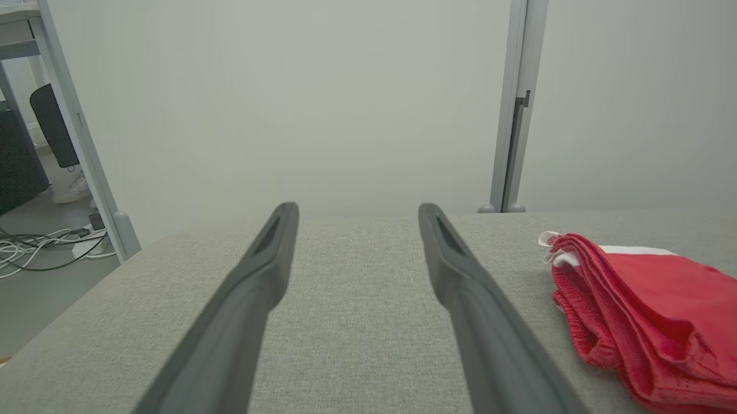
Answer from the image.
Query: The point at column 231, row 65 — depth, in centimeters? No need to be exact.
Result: 67 centimeters or so.
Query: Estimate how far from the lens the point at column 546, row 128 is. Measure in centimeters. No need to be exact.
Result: It's about 68 centimeters away.
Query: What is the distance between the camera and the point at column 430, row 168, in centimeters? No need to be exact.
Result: Close to 74 centimeters.
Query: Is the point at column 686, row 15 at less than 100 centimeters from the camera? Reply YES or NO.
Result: YES.
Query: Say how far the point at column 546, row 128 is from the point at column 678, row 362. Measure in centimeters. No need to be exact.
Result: Straight line: 62 centimeters.
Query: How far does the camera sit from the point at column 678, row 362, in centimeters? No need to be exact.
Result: Roughly 17 centimeters from the viewpoint.
